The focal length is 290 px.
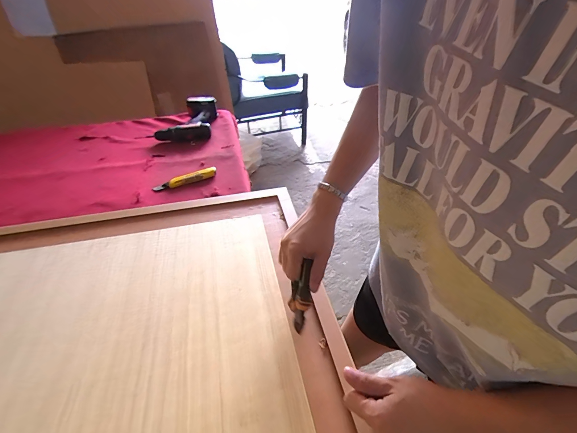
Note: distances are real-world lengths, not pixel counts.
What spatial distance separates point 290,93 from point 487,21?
229.9 cm

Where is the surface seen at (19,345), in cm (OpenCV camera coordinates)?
(-41.5, 20.0, 44.9)

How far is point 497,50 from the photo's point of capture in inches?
6.84

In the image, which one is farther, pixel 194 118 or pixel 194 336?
pixel 194 118

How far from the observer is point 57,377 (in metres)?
0.42

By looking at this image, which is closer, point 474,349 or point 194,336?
point 474,349

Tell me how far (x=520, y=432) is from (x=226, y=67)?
2.09 m

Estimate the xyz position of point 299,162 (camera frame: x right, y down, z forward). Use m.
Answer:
(0.088, -0.430, 2.305)

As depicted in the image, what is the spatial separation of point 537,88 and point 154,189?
2.548 feet

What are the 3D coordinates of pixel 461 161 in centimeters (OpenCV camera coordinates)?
(13.2, -4.2, 22.1)

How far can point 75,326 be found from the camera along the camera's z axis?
1.565 ft

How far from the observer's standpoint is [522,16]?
0.520 ft

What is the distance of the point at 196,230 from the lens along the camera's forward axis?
632 millimetres

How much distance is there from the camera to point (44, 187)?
76.6 centimetres

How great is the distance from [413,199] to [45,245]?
70.9cm

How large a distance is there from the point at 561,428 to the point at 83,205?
2.937 feet

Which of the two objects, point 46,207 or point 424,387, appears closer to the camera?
point 424,387

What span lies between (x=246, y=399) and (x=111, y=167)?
772mm

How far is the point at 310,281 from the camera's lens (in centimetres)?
45.8

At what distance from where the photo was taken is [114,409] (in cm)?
39.0

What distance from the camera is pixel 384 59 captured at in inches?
10.56

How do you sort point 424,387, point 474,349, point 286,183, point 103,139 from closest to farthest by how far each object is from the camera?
1. point 474,349
2. point 424,387
3. point 103,139
4. point 286,183

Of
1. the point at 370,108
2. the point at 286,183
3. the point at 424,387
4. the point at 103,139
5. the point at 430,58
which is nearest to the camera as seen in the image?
the point at 430,58
